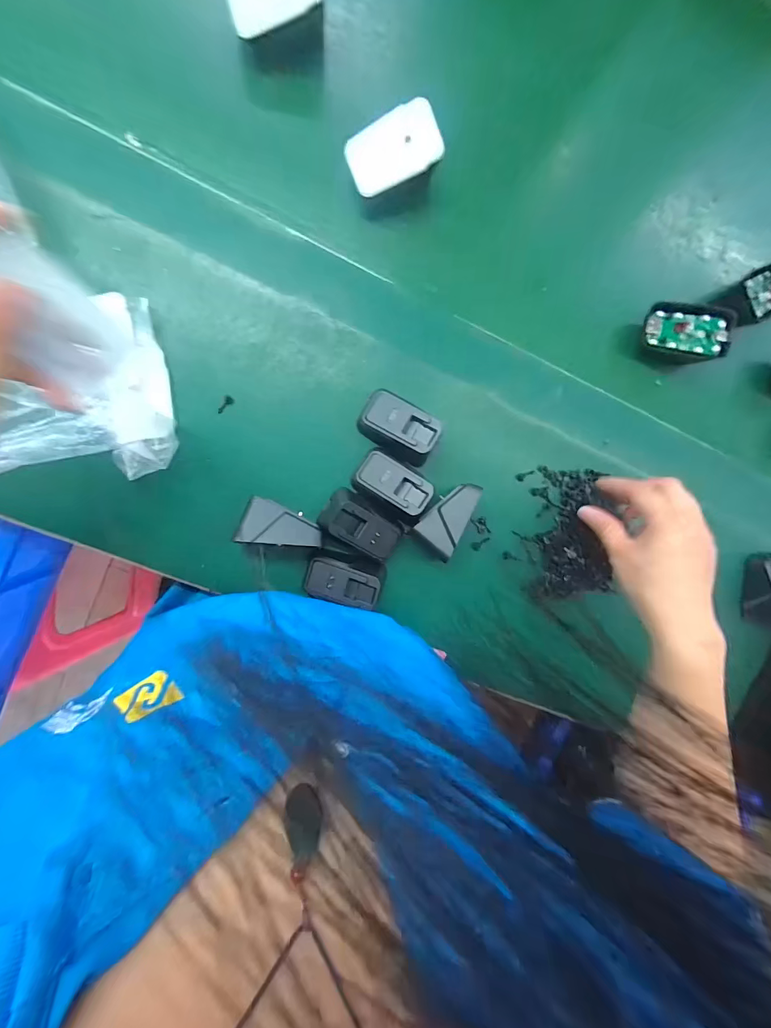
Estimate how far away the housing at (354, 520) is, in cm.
33.3
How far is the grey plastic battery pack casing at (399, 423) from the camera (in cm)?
32.8
